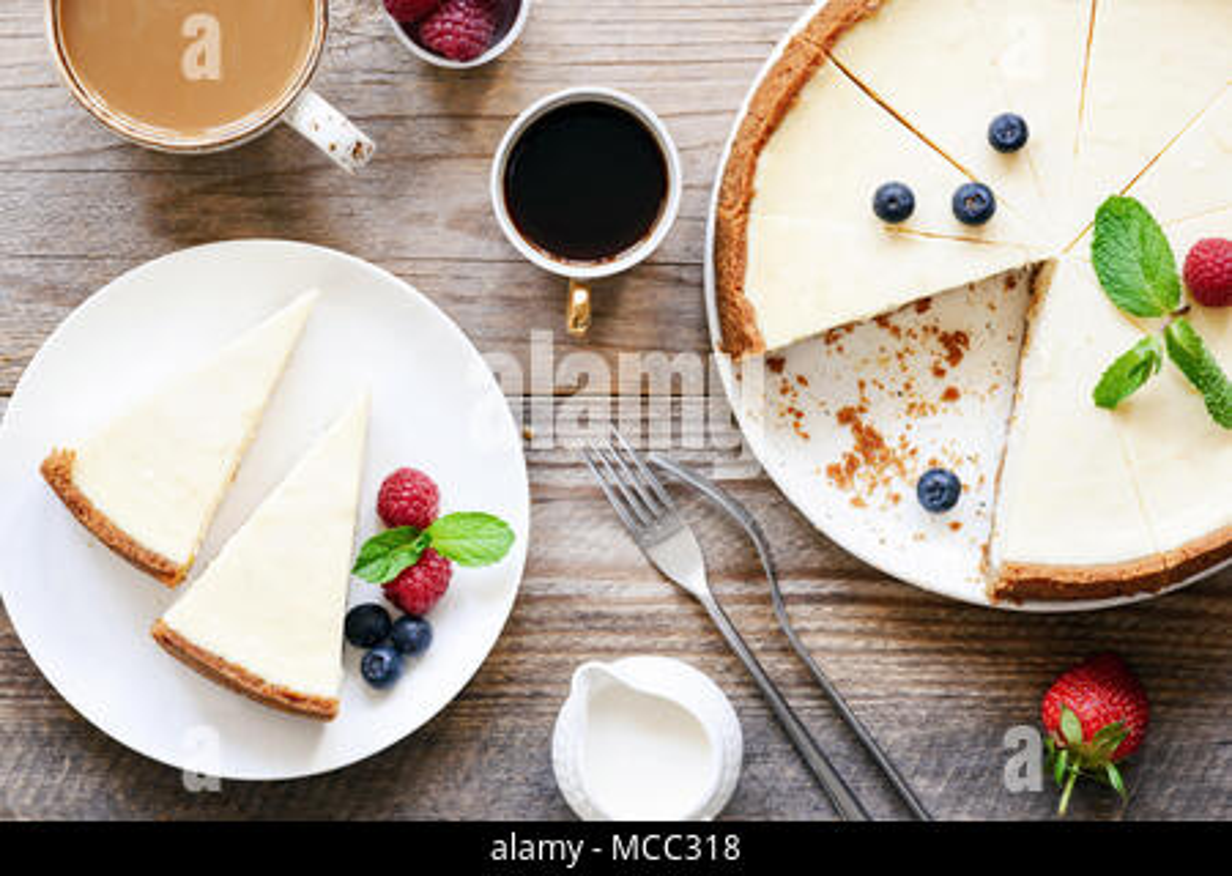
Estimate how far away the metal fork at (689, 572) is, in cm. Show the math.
Endpoints: (590, 444), (870, 820)
Physical size ≈ 18.5 cm
Apparent size = √((870 - 590)² + (820 - 444)²) = 469 px
Focal length ≈ 2280 px
Depth = focal length × physical size / apparent size = 2280 × 18.5 / 469 = 89.9 cm
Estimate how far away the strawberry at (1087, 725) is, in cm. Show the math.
Endpoints: (1065, 670), (1065, 813)
Physical size ≈ 5.6 cm
Apparent size = 813 - 670 = 143 px
Depth = focal length × physical size / apparent size = 2280 × 5.6 / 143 = 89.3 cm
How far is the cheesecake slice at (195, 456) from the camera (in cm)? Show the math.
Endpoints: (311, 290), (165, 585)
Physical size ≈ 12.3 cm
Apparent size = √((311 - 165)² + (585 - 290)²) = 329 px
Depth = focal length × physical size / apparent size = 2280 × 12.3 / 329 = 85.2 cm
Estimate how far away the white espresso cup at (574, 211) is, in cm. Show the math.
Endpoints: (649, 109), (524, 258)
Physical size ≈ 7.4 cm
Apparent size = √((649 - 524)² + (258 - 109)²) = 194 px
Depth = focal length × physical size / apparent size = 2280 × 7.4 / 194 = 87.0 cm
